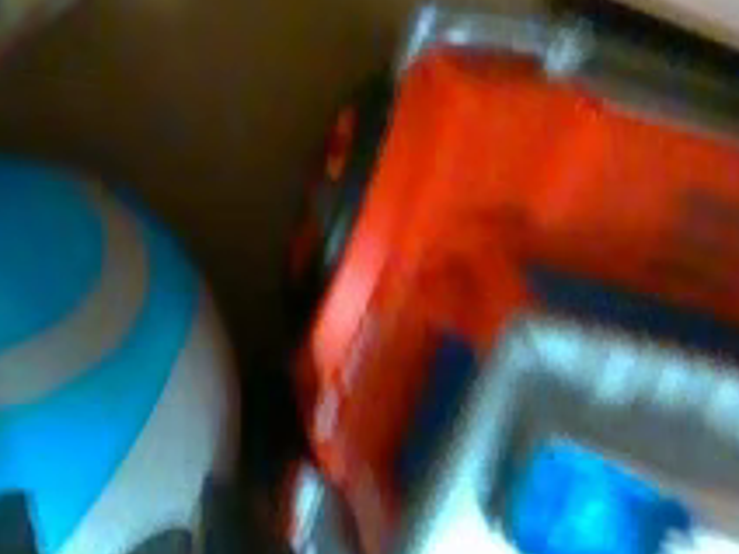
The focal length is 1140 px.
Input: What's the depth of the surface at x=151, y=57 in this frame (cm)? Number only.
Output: 15.9
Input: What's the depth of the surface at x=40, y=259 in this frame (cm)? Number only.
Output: 12.3
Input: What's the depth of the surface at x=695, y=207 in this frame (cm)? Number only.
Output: 12.8
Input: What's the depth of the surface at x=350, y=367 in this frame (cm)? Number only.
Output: 12.5
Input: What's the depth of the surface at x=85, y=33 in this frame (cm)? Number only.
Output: 15.7
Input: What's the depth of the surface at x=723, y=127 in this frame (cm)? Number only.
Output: 12.9
